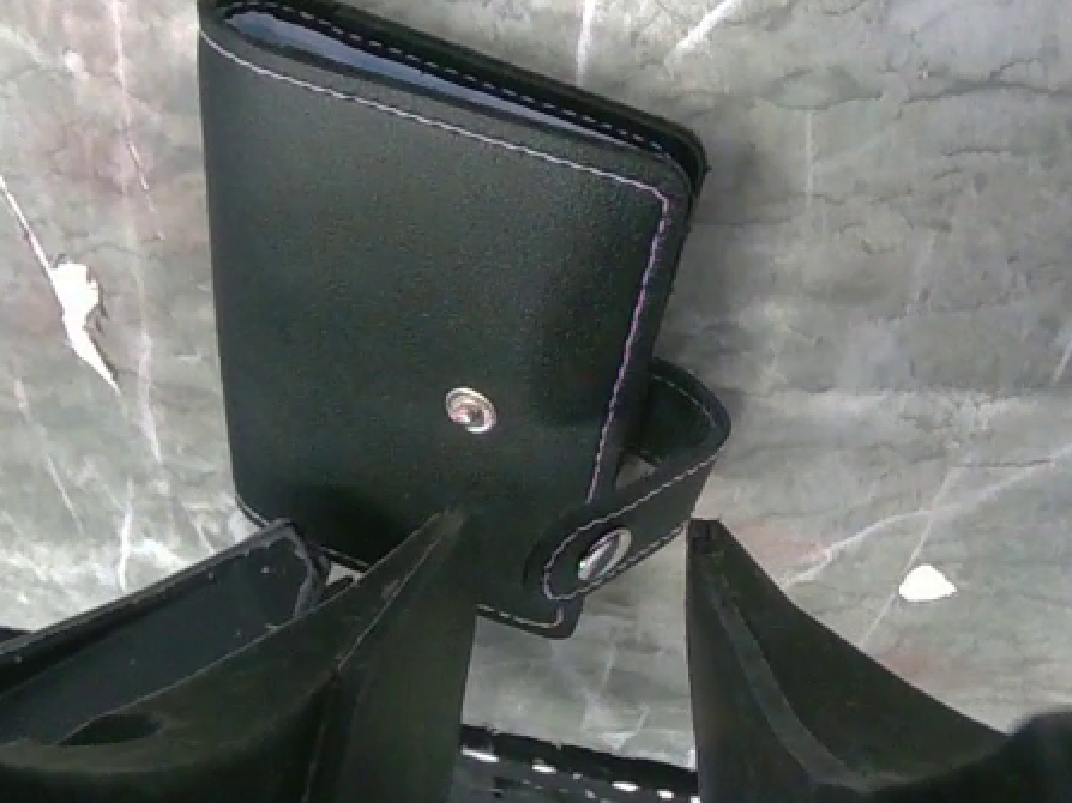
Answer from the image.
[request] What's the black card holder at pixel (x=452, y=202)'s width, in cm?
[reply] 8.7 centimeters or so.
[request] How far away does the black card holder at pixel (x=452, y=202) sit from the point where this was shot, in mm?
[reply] About 143 millimeters.
